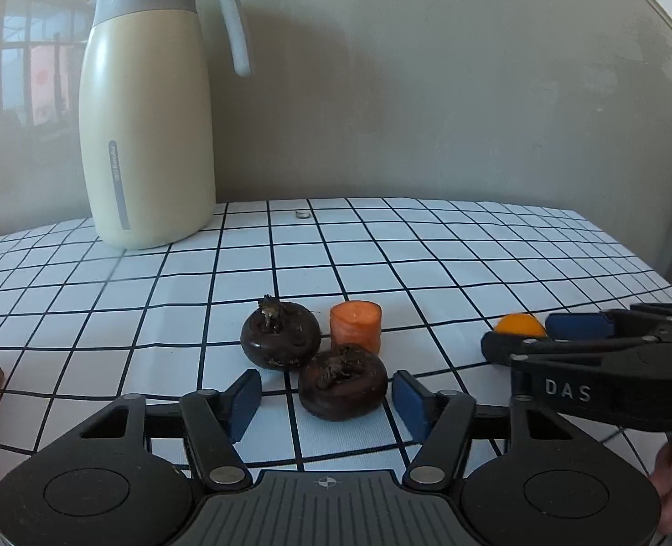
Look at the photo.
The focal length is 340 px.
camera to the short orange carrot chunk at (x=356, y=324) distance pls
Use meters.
The short orange carrot chunk at (x=356, y=324) lies at roughly 0.183 m from the camera.
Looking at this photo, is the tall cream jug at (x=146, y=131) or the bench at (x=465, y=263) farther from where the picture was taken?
Of the tall cream jug at (x=146, y=131) and the bench at (x=465, y=263), the camera is farther from the bench.
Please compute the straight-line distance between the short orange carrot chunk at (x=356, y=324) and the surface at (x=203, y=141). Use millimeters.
The direct distance between the short orange carrot chunk at (x=356, y=324) and the surface at (x=203, y=141) works out to 225 mm.
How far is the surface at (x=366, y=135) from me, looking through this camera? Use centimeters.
The camera sees the surface at (x=366, y=135) at a depth of 40.3 cm.
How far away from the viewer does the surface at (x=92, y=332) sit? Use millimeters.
The estimated depth of the surface at (x=92, y=332) from the camera is 188 mm.
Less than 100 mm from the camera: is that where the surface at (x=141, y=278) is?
no
